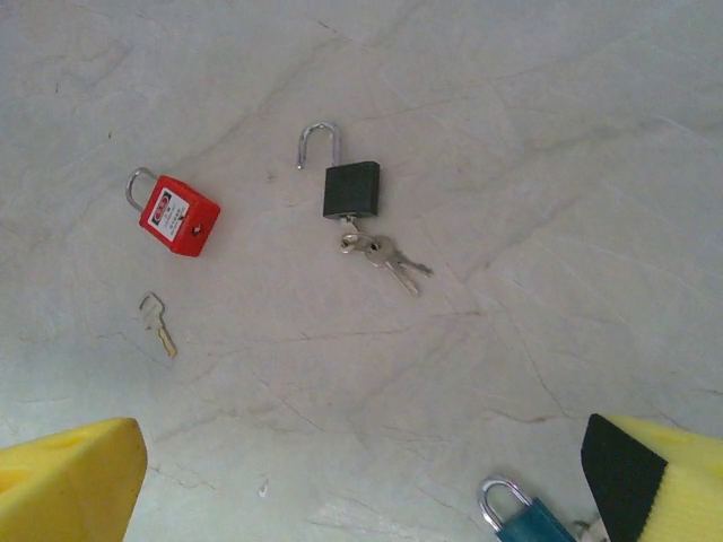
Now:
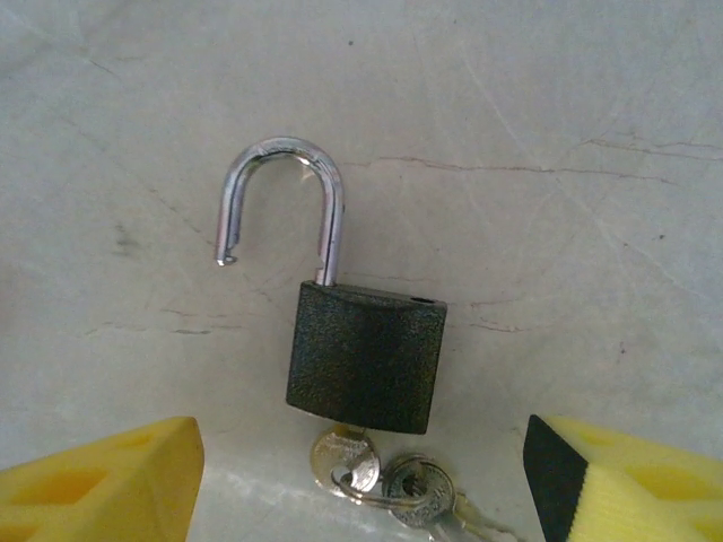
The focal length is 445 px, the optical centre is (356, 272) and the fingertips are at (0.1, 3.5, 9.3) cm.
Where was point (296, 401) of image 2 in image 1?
[326, 212]
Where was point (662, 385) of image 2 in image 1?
[480, 182]
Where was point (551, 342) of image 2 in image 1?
[429, 174]
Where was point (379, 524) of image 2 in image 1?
[366, 274]
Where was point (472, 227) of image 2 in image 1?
[392, 136]
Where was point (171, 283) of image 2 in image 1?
[286, 188]
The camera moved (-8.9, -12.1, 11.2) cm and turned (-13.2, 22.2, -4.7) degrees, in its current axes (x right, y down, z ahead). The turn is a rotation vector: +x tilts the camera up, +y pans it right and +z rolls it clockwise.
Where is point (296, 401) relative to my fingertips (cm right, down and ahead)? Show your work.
In image 1: (326, 212)
Lens distortion: small
Corrected for the turn = (326, 212) rotated by (13.2, -22.2, 4.7) degrees = (140, 77)
Parallax in y = 77 − 401 = -324 px
Pixels from centre = 77 − 272 = -195 px
Depth = (focal length × move down − pixels from centre × move ahead) ÷ parallax = (445 × (-12.1) − (-195) × 11.2) ÷ (-324) = (-5384.5 − (-2184)) ÷ (-324) = -3200.5 ÷ (-324) = 9.9 cm
Right of the camera = (x − centre x) × depth ÷ focal length = (296 − 356) × 9.9 ÷ 445 = -1.3 cm
Down from the camera = (y − centre y) × depth ÷ focal length = (401 − 272) × 9.9 ÷ 445 = 2.9 cm
From the fingertips = (right, down, depth) − fingertips = (-1.3, 2.9, 9.9) − (0.1, 3.5, 9.3) = (-1.4, -0.6, 0.6) cm
Between the fingers? maybe
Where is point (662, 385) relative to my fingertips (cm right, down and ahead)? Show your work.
In image 1: (480, 182)
Lens distortion: small
Corrected for the turn = (480, 182) rotated by (13.2, -22.2, 4.7) degrees = (318, 76)
Parallax in x = 318 − 662 = -344 px
Pixels from centre = 318 − 356 = -38 px
Depth = (focal length × move right − pixels from centre × move ahead) ÷ parallax = (445 × (-8.9) − (-38) × 11.2) ÷ (-344) = (-3960.5 − (-425.6)) ÷ (-344) = -3534.9 ÷ (-344) = 10.3 cm
Right of the camera = (x − centre x) × depth ÷ focal length = (662 − 356) × 10.3 ÷ 445 = 7.1 cm
Down from the camera = (y − centre y) × depth ÷ focal length = (385 − 272) × 10.3 ÷ 445 = 2.6 cm
From the fingertips = (right, down, depth) − fingertips = (7.1, 2.6, 10.3) − (0.1, 3.5, 9.3) = (7.0, -0.9, 1.0) cm
Between the fingers? no
